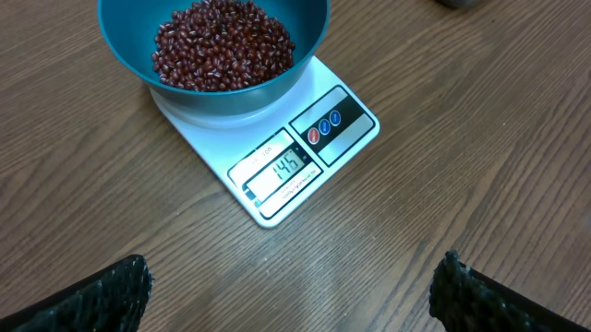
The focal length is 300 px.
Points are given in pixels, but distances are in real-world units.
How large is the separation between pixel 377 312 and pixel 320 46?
27.6 centimetres

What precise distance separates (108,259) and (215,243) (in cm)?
8.9

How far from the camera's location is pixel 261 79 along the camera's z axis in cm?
25.9

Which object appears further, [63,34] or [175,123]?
[63,34]

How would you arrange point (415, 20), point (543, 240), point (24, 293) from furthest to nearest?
1. point (415, 20)
2. point (543, 240)
3. point (24, 293)

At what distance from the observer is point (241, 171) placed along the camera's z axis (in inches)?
10.30

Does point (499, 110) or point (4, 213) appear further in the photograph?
point (499, 110)

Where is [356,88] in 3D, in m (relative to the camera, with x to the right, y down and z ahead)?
(0.064, -0.085, 0.323)

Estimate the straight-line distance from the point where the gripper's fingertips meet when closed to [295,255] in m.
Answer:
0.17

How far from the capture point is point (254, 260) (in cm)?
25.6

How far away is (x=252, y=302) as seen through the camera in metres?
0.24

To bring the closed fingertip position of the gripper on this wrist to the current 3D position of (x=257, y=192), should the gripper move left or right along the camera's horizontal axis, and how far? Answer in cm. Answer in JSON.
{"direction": "left", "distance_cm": 3.4}

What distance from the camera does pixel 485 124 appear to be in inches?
12.53

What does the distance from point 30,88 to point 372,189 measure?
1.161 feet

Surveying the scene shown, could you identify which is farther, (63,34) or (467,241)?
(63,34)

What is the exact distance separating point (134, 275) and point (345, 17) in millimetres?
357

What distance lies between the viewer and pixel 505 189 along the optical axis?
11.58 inches

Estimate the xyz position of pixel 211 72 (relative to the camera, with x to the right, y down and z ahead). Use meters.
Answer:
(-0.072, -0.079, 0.248)

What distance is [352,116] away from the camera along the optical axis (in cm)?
29.0

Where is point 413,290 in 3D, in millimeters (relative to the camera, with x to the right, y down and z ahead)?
(100, 107, 257)

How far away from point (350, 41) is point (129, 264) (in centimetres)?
32.9

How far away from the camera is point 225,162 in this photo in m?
0.26

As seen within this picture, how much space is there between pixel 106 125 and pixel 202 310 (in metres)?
0.20

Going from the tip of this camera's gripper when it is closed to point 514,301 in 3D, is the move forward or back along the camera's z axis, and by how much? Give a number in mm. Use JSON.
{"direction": "back", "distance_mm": 29}

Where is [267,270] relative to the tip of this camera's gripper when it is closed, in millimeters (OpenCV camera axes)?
(-25, 54, 159)

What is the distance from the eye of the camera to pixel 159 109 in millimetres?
299

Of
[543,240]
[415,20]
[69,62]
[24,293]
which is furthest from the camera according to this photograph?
[415,20]
